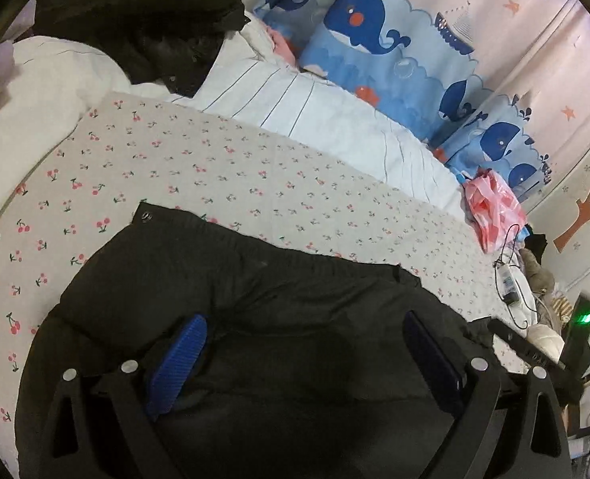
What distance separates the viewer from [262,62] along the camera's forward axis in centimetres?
50.6

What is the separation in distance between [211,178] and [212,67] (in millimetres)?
324

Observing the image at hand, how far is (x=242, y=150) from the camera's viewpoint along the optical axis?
346mm

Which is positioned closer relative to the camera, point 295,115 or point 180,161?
point 180,161

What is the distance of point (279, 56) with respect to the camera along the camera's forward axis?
1.924 feet

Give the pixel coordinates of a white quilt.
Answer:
(43, 99)

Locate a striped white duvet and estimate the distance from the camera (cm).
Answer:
[323, 115], 52.5 cm

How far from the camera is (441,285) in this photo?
1.248 feet

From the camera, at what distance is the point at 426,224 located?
1.609 ft

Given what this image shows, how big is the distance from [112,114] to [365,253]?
0.411 meters

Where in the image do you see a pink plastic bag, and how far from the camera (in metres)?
[495, 207], 0.606 metres

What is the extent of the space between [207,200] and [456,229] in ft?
2.045

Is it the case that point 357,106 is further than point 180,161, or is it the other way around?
point 357,106

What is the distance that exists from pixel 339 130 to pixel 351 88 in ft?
1.061

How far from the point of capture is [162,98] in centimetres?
32.2

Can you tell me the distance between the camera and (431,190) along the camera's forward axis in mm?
606

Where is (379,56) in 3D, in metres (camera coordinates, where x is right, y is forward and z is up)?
(0.273, 0.612, 0.608)

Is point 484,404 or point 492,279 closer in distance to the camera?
point 484,404

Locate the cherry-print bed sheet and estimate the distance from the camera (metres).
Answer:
(223, 171), 0.299 metres

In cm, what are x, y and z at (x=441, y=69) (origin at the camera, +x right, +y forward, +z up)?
(51.5, 60.7, 61.7)

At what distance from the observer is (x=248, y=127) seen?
0.394m

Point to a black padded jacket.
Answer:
(263, 299)
